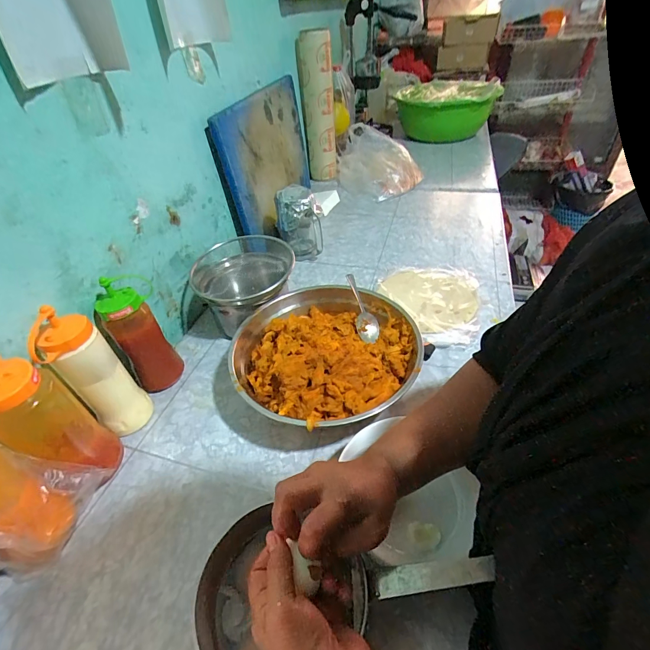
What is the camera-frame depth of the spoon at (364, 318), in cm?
60.6
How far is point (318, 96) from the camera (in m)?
1.04
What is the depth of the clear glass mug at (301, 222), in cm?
84.7
